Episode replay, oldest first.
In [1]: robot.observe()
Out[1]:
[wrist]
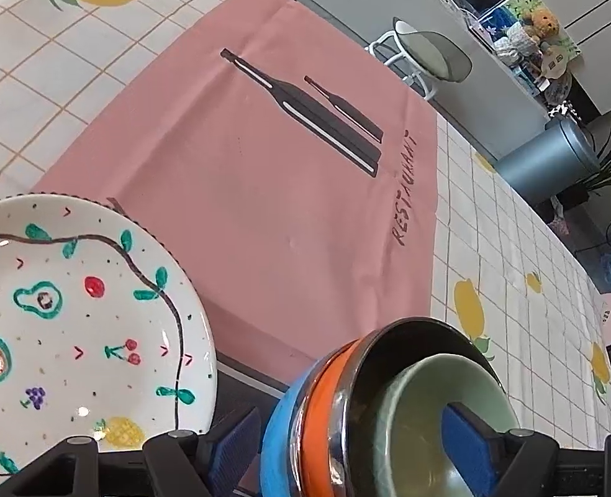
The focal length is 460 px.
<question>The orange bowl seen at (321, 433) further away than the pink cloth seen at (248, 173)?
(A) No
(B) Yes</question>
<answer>(A) No</answer>
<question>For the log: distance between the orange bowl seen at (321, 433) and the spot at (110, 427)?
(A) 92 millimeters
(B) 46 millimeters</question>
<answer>(A) 92 millimeters</answer>
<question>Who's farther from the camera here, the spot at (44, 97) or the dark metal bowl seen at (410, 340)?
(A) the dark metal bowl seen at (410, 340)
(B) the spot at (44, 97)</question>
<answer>(B) the spot at (44, 97)</answer>
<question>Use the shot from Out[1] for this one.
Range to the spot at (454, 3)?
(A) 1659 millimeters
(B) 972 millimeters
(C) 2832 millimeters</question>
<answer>(A) 1659 millimeters</answer>
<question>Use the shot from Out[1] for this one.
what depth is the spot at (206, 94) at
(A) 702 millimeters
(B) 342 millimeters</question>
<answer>(B) 342 millimeters</answer>
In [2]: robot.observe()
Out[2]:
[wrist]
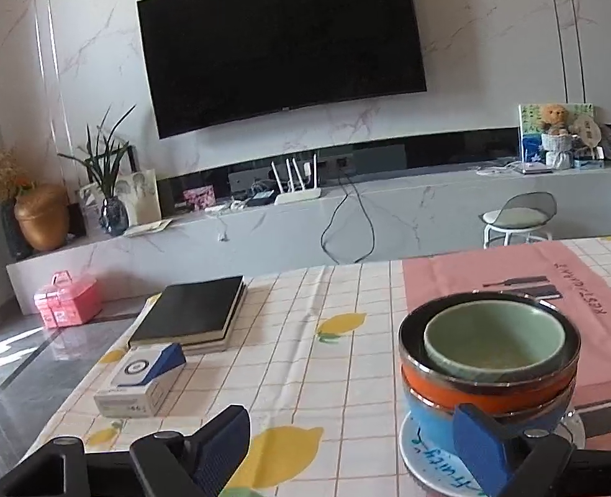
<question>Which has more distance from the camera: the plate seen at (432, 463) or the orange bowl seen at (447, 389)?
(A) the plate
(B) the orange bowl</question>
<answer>(A) the plate</answer>
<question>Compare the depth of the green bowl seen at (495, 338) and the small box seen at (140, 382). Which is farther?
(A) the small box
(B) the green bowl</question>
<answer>(A) the small box</answer>
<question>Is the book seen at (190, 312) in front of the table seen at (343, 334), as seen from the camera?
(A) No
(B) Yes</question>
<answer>(A) No</answer>
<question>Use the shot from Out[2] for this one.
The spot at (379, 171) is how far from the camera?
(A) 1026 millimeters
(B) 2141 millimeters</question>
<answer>(B) 2141 millimeters</answer>
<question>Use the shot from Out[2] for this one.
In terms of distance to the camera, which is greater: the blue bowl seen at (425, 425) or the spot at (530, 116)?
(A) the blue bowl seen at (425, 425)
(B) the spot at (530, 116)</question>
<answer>(B) the spot at (530, 116)</answer>
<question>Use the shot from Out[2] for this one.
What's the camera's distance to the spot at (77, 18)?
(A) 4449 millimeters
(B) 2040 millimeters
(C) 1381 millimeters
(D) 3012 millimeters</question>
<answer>(B) 2040 millimeters</answer>
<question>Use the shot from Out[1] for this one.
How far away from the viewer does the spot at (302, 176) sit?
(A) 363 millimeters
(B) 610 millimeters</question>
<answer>(A) 363 millimeters</answer>
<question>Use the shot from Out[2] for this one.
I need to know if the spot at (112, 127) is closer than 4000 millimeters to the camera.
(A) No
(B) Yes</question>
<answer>(B) Yes</answer>
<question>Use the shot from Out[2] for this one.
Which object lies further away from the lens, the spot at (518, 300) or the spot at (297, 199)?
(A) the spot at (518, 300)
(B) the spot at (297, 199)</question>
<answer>(B) the spot at (297, 199)</answer>
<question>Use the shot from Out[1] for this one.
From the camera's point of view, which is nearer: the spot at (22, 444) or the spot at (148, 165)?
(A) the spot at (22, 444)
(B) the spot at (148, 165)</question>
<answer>(A) the spot at (22, 444)</answer>
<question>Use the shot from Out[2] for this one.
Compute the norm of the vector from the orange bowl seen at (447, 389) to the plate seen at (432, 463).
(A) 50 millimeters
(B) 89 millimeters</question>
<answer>(B) 89 millimeters</answer>
